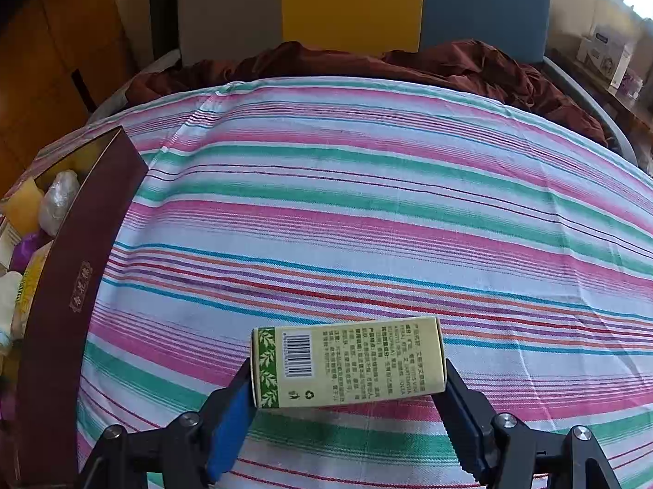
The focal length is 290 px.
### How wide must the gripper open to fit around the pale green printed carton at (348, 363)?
roughly 28 mm

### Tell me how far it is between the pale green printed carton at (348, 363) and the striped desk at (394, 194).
Around 120 mm, point to point.

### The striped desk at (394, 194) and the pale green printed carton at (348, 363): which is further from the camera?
The striped desk is the farther one.

